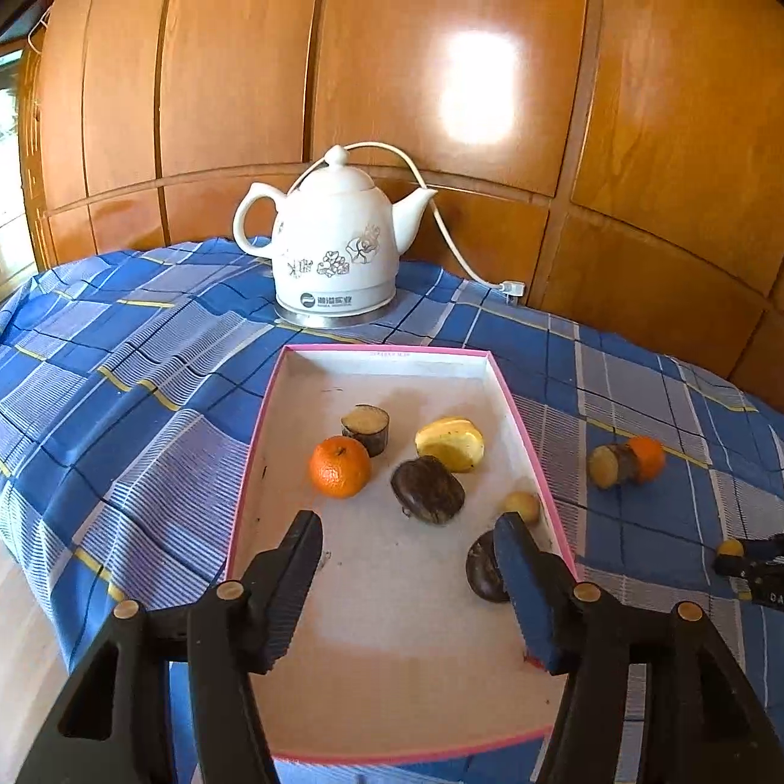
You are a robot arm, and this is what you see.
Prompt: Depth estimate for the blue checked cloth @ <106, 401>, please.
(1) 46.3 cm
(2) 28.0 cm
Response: 2

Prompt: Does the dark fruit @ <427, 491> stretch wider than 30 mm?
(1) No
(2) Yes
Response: 2

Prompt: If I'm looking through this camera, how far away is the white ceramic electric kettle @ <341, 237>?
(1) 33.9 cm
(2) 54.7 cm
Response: 1

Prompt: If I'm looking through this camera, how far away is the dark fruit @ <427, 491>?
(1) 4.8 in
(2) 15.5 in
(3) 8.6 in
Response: 3

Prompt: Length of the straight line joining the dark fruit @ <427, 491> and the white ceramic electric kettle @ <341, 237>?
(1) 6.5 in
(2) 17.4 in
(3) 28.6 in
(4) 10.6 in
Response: 4

